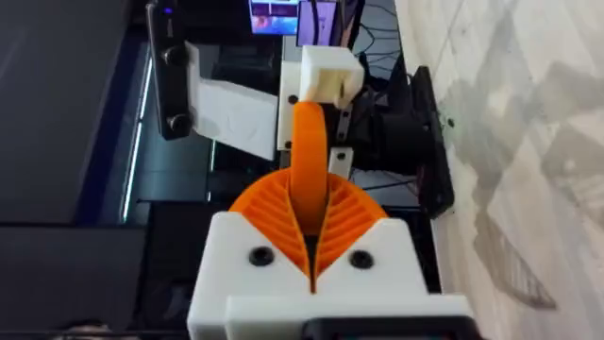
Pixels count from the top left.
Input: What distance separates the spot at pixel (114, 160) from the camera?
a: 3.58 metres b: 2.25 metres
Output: b
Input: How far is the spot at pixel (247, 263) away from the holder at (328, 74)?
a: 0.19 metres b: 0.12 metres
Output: b
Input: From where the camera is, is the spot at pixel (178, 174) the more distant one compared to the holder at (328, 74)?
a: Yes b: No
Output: a
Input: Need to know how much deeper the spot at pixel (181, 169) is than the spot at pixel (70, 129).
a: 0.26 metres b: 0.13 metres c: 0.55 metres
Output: c
